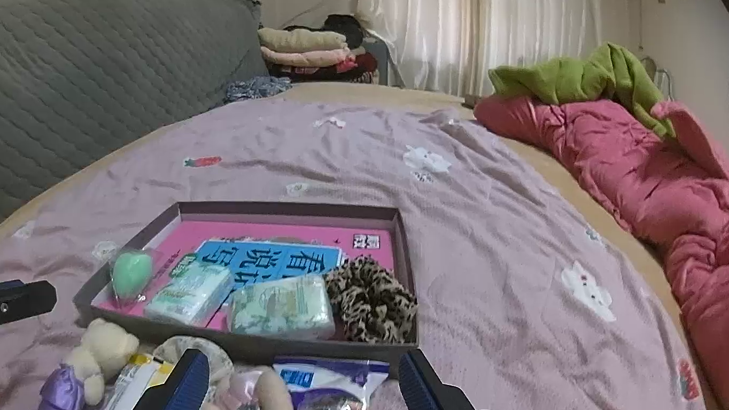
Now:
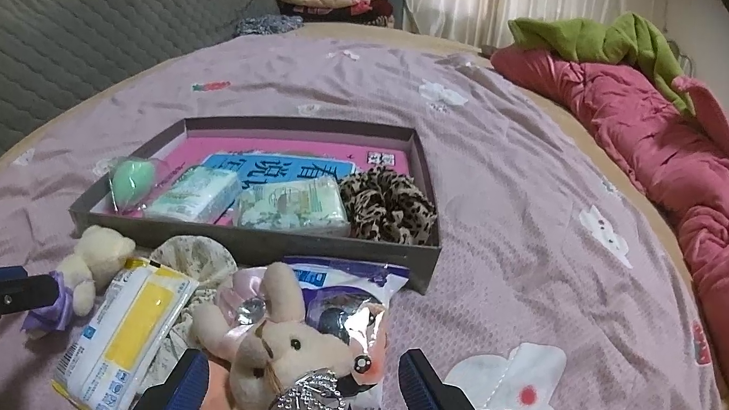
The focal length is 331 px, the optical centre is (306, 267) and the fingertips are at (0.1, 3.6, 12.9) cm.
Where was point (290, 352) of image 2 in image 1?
out of view
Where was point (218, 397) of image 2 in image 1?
out of view
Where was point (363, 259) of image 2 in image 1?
[347, 358]
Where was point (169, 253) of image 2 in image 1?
[171, 351]
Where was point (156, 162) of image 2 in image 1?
[152, 253]
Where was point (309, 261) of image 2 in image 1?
[298, 361]
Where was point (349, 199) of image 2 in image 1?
[336, 296]
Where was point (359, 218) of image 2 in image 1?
[346, 316]
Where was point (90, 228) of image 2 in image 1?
[94, 321]
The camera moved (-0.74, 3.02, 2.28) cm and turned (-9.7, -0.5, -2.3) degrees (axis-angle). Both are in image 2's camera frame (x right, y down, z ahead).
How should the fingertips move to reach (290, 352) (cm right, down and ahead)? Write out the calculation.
In image 1: out of view, so can't triangulate
Depth ≈ 12.8 cm
Right of the camera = (x - centre x) * depth / focal length = (290 - 306) * 12.8 / 331 = -0.6 cm
Down from the camera = (y - centre y) * depth / focal length = (352 - 267) * 12.8 / 331 = 3.3 cm
From the fingertips = (right, down, depth) - fingertips = (-0.6, 3.3, 12.8) - (0.1, 3.6, 12.9) = (-0.7, -0.3, -0.1) cm
Between the fingers? yes
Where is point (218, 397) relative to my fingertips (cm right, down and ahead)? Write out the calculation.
In image 1: out of view, so can't triangulate
Depth ≈ 13.4 cm
Right of the camera ≈ -3.9 cm
Down from the camera ≈ 5.8 cm
From the fingertips = (right, down, depth) - fingertips = (-3.9, 5.8, 13.4) - (0.1, 3.6, 12.9) = (-4.0, 2.2, 0.5) cm
Between the fingers? no
